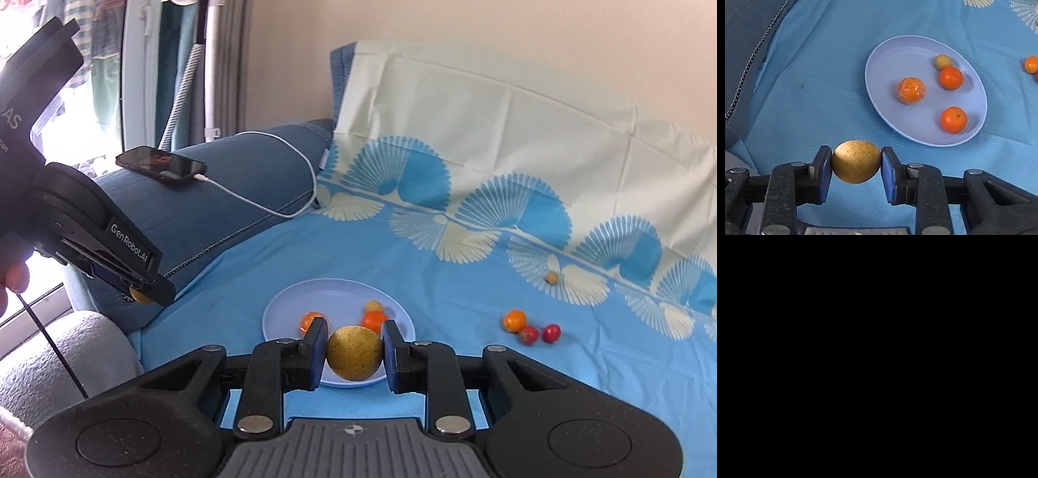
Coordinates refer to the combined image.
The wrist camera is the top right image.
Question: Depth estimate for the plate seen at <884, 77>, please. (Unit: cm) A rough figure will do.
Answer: ~39 centimeters.

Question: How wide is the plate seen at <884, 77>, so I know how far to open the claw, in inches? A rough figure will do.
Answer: ~8 inches.

